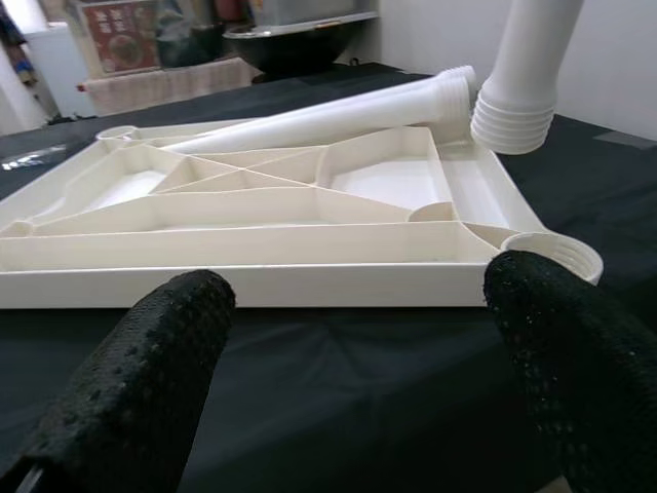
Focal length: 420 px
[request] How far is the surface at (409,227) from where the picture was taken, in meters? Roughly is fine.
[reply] 0.25
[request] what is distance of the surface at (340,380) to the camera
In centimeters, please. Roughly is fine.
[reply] 21
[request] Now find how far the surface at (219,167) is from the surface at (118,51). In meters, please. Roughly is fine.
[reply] 0.84
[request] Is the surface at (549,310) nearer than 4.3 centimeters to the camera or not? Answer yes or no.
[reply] no
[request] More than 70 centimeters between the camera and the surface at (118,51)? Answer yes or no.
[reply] yes
